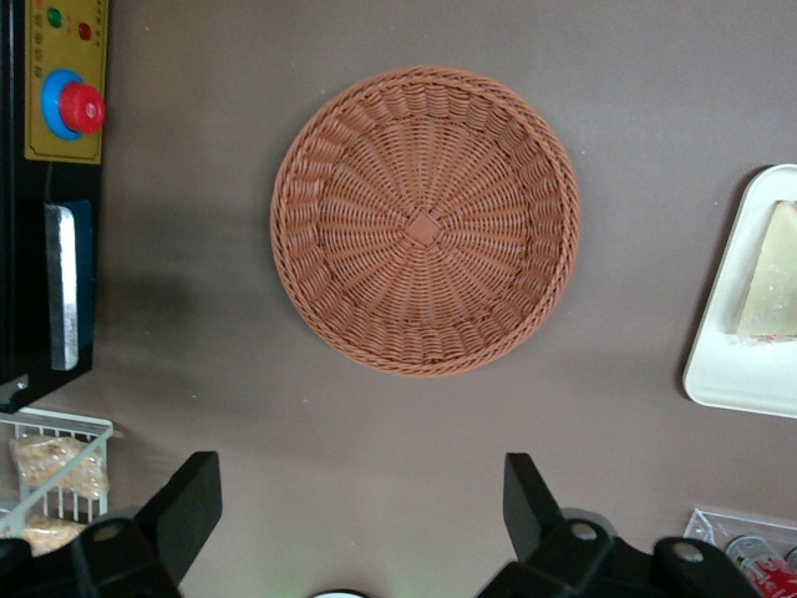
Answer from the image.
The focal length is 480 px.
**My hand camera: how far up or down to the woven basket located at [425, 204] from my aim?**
9.8 centimeters up

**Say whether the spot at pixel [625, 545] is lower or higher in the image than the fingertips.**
Lower

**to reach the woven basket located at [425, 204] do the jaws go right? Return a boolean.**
True

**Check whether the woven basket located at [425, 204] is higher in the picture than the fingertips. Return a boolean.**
True

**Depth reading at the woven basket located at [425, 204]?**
49.2 centimeters

